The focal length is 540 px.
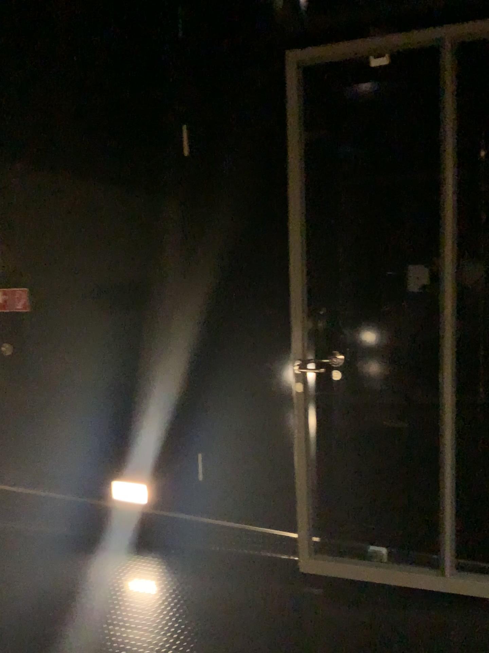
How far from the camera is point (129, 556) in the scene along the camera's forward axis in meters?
3.17

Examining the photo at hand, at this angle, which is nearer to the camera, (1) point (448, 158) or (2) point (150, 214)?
(1) point (448, 158)

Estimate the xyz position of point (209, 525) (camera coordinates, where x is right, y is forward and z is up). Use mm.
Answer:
(-202, 3180, -1204)

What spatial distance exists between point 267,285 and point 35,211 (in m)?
1.63

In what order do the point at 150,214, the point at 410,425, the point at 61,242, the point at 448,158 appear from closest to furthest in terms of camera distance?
the point at 448,158 < the point at 410,425 < the point at 150,214 < the point at 61,242

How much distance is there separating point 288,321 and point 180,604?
1491mm

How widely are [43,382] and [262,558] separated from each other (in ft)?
5.86

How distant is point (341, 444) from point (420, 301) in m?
0.85

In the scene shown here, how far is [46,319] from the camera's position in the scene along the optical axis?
3525 mm

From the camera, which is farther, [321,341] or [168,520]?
[168,520]

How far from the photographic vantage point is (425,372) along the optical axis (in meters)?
2.50

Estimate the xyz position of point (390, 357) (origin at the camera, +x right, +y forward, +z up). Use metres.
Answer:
(0.71, 2.65, -0.18)

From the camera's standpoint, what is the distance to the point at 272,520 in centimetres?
300

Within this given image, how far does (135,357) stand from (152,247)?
67cm

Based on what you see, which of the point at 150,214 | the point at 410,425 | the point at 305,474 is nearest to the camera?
the point at 410,425

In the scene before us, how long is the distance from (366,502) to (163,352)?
1.40 m

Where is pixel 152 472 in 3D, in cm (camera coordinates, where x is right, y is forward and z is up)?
(-55, 330, -92)

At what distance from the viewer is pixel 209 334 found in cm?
307

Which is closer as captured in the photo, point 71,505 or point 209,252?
point 209,252

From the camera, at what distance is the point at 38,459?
12.0ft

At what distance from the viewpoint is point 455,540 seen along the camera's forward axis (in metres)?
2.50

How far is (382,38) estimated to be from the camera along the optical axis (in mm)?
2359

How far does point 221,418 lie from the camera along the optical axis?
3102 millimetres
